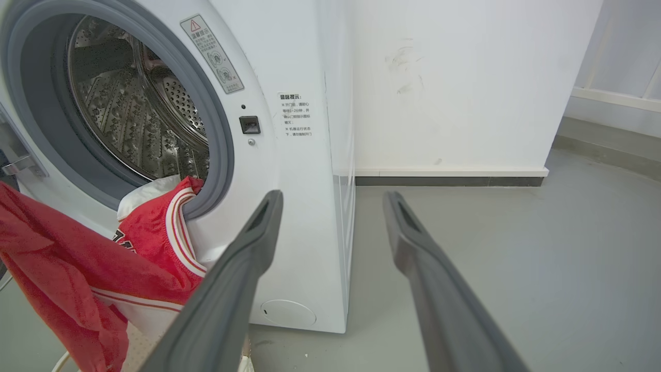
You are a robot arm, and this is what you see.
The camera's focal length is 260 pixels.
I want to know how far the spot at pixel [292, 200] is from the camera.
Roughly 34.6 centimetres.
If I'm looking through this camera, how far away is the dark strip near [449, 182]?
Roughly 95.0 centimetres.
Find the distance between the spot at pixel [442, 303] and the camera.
Roughly 6.7 centimetres.
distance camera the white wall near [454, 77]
Roughly 76.9 centimetres.
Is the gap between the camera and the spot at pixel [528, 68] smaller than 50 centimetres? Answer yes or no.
No.
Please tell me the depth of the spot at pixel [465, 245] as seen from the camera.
Roughly 72.9 centimetres.
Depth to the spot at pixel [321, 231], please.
Roughly 37.2 centimetres.
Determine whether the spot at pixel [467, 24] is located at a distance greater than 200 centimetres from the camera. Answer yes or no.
No.
